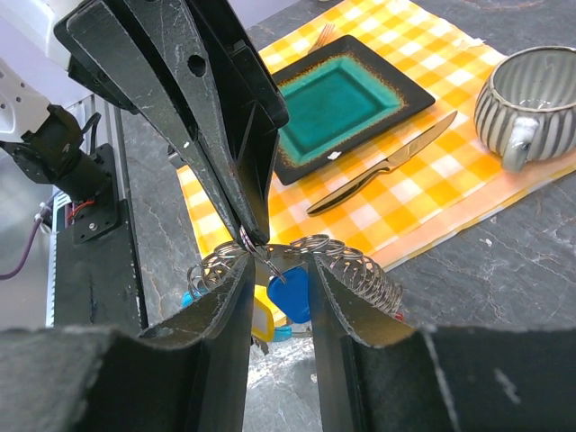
How much distance separates the camera from the point at (236,389)? Roughly is fine.
Answer: 94 mm.
Between the point at (211,119) and the point at (175,118), what's the distance? Roughly is fine.
Answer: 16 mm.
Find a knife. Give the pixel, then the depth in millimeters. (Use 'null' if it's out of view.)
Answer: (387,164), 402 mm
